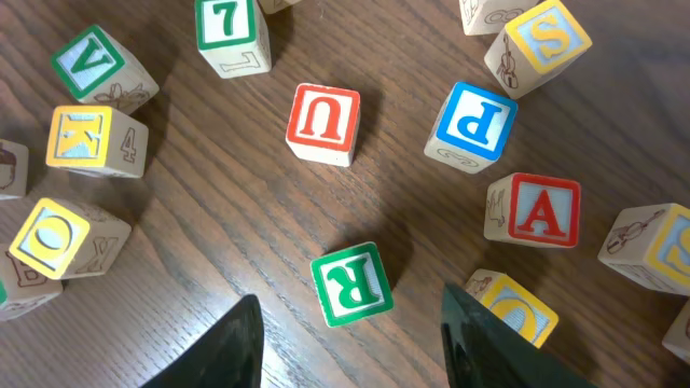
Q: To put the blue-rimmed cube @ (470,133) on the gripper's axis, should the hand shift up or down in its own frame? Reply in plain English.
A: In the gripper's frame, pointing straight at the blue-rimmed cube @ (470,133) requires the gripper to move up.
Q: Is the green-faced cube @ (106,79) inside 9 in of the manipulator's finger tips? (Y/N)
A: Y
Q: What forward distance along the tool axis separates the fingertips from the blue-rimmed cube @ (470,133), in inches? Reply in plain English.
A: Depth-wise, along the approach, the blue-rimmed cube @ (470,133) lies in front of the fingers by 3.2 in.
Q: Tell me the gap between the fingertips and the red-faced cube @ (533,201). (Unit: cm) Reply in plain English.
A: The distance from the fingertips to the red-faced cube @ (533,201) is 10.5 cm.
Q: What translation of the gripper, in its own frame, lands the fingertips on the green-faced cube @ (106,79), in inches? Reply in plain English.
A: The hand-frame displacement from the fingertips to the green-faced cube @ (106,79) is 4.6 in to the left, 2.0 in up and 4.1 in forward.
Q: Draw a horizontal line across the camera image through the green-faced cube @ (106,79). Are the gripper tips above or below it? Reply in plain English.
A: In the camera image, the gripper tips are below the green-faced cube @ (106,79).
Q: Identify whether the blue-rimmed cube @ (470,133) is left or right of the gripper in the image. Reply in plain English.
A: The blue-rimmed cube @ (470,133) lies to the gripper's right.
